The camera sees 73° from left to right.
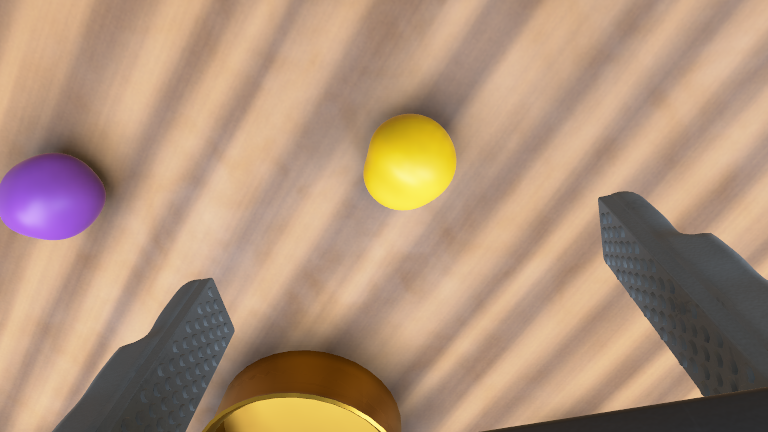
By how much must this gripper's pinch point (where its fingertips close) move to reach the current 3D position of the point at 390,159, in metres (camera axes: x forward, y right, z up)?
(0.099, -0.003, 0.042)

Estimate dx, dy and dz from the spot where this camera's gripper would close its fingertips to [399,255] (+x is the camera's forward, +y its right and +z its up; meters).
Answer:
(0.168, 0.004, -0.009)

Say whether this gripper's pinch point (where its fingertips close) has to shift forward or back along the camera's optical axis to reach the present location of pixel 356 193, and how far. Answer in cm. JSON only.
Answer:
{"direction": "forward", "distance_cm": 15.3}

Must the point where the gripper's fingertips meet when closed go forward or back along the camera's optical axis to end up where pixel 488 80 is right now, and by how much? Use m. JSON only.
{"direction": "forward", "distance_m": 0.126}

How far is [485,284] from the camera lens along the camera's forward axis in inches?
12.84

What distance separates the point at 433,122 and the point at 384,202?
48 mm

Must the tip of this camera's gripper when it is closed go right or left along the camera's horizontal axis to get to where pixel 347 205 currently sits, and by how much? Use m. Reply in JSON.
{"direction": "left", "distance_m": 0.027}

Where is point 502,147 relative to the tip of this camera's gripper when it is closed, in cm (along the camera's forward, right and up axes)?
(14.0, 6.0, 5.3)

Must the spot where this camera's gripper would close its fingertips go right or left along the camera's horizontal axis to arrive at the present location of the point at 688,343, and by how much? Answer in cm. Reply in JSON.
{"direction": "right", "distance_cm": 5.2}

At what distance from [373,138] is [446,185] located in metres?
0.044

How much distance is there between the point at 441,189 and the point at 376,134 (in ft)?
0.140

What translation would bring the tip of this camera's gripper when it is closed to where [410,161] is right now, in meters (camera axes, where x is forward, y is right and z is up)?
(0.098, 0.007, 0.041)

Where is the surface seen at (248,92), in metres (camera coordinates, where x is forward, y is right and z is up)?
(0.284, -0.073, 0.067)

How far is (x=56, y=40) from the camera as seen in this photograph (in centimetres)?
27.7

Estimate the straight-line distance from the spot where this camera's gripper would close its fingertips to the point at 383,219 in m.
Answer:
0.160

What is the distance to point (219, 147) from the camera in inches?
11.69

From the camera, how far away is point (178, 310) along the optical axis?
0.139m

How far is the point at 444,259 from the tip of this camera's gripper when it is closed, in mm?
172

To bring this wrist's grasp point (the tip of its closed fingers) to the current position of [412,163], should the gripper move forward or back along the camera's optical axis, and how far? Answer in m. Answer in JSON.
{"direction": "forward", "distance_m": 0.098}

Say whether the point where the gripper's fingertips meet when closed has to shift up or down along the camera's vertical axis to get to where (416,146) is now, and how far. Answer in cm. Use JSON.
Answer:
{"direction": "up", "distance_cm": 4.9}
